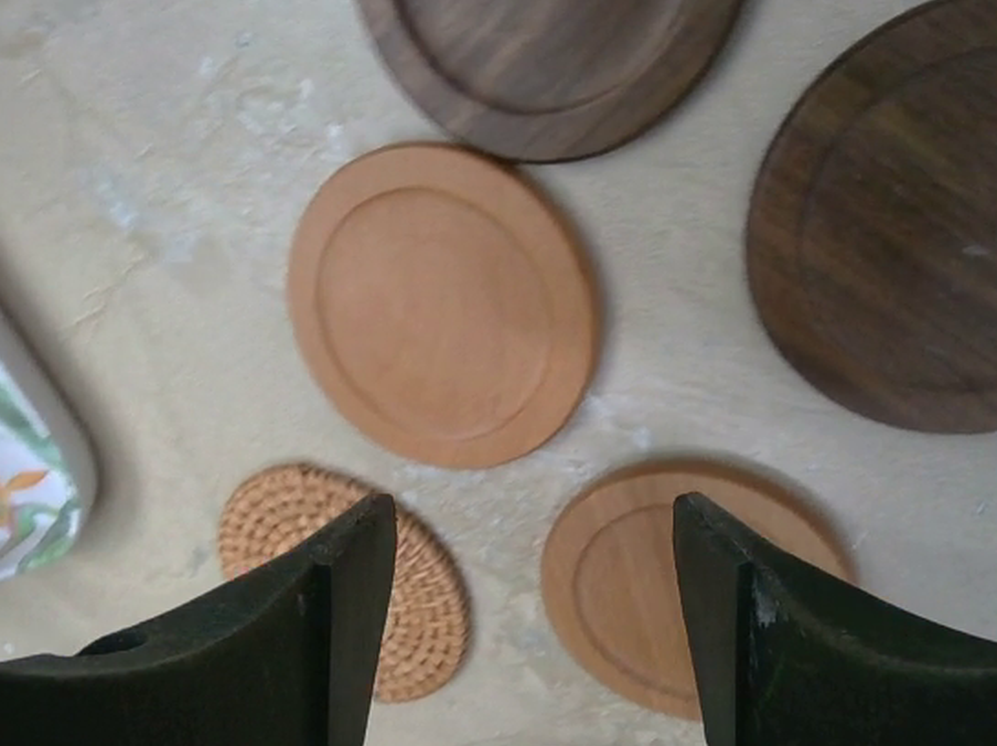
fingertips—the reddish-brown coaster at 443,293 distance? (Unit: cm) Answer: around 6.9 centimeters
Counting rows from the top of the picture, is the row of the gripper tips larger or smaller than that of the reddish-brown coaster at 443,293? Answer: larger
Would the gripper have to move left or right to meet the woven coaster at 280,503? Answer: left
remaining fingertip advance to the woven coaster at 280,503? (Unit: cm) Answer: around 5.1 centimeters
